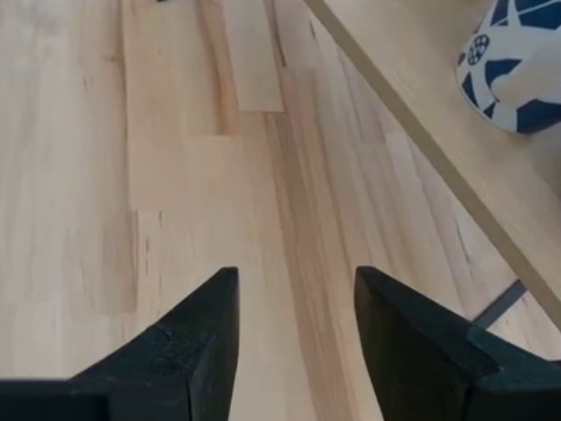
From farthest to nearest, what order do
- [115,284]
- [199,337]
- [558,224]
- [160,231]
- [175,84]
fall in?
[175,84] → [160,231] → [115,284] → [558,224] → [199,337]

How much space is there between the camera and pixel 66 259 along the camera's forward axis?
29.6 cm

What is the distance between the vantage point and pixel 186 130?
36.7 centimetres

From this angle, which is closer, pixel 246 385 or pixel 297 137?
pixel 246 385

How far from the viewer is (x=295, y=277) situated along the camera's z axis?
0.344m

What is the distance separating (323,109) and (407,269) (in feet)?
0.530

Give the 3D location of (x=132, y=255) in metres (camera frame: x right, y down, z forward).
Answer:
(-0.104, 0.031, 0.311)

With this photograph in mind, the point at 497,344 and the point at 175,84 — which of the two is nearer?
the point at 497,344

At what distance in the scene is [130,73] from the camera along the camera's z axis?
0.372 m

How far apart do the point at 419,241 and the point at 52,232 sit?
28.9 cm

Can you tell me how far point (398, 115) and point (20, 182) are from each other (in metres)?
0.254

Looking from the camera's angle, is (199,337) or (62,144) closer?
(199,337)

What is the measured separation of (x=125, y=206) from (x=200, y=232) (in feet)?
0.190

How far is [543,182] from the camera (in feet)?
0.827

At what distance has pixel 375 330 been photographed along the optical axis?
3.66 inches

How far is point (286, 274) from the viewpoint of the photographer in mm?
342

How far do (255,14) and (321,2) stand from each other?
20.2cm

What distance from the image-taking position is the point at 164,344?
0.066 metres

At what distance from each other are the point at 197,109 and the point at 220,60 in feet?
0.198

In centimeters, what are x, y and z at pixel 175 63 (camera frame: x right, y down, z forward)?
(-9.2, -12.8, 39.0)

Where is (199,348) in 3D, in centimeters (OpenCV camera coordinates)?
(-1.2, 2.0, 6.5)

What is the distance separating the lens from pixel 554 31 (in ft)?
0.605

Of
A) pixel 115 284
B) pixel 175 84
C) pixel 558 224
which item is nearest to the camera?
pixel 558 224
